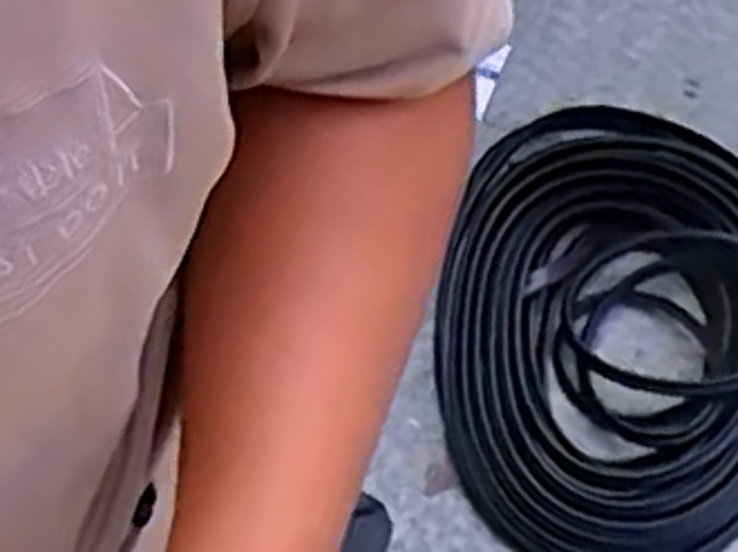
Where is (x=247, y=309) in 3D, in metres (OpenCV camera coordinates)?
(-0.040, 0.011, 0.413)

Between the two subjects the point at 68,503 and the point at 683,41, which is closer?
the point at 68,503

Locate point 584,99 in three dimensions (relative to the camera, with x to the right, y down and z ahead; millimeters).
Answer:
(304, -249, 1764)

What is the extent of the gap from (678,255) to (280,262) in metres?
1.298

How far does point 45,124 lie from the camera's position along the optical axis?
10.43 inches

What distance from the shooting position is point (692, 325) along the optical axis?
1.630 metres

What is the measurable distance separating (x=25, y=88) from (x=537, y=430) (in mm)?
1391

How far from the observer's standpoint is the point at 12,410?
33.0 cm

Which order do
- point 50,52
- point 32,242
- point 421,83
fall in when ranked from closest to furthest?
point 50,52 < point 32,242 < point 421,83

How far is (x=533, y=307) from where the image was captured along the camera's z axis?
1651 mm

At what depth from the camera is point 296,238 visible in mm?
416

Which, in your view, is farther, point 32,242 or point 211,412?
point 211,412

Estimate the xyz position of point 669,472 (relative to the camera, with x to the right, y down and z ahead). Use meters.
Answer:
(0.360, 0.235, 1.530)

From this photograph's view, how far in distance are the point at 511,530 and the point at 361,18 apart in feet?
4.106

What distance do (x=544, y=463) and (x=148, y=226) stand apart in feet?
4.308

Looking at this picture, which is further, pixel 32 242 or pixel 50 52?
pixel 32 242

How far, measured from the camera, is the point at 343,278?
419 mm

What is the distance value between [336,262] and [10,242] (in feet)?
0.505

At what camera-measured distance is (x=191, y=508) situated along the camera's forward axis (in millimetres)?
386

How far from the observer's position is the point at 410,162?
1.405ft

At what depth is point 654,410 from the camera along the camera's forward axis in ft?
5.109

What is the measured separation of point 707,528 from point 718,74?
66.4 cm

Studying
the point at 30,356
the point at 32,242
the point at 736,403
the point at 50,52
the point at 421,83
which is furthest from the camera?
the point at 736,403
